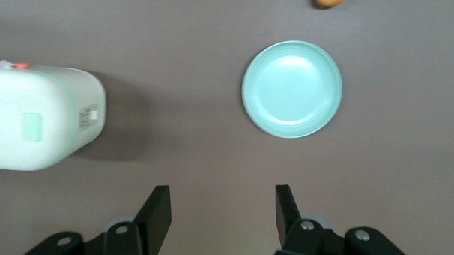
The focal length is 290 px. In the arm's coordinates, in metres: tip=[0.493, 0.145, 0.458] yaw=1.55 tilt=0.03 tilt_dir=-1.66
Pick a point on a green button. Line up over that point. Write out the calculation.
Green button: pixel (32, 120)
Spot straight below the gripper: (245, 89)
Gap right in the image ≈ -0.322 m
Gap up in the image ≈ -0.022 m
Image right, in the arm's axes = (cos(yaw), sin(yaw)) = (cos(1.55), sin(1.55)) = (0.021, 1.000)
Image up, in the arm's axes = (-sin(yaw), cos(yaw)) = (-1.000, 0.021)
Move = gap right × image right + gap up × image up = -0.322 × (0.021, 1.000) + (-0.022) × (-1.000, 0.021) = (0.015, -0.322) m
Goal = tip + move = (0.493, 0.145) + (0.015, -0.322) = (0.508, -0.177) m
Length of the move = √(0.015² + (-0.322)²) = 0.322 m
Lined up before moving (within 0.02 m)? 0.322 ≥ 0.02, so no
